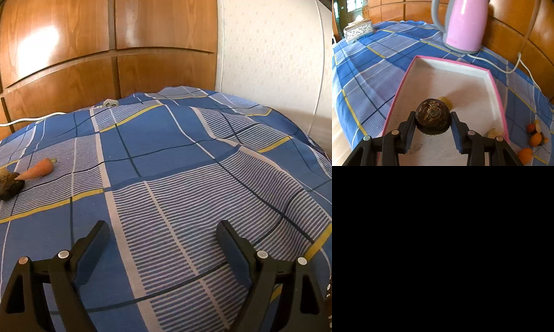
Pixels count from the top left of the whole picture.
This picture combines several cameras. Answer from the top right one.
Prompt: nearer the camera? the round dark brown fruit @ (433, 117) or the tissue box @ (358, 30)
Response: The round dark brown fruit.

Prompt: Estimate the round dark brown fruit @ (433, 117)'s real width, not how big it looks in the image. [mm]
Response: 40 millimeters.

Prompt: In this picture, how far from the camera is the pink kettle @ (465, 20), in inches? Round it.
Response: 9 inches.

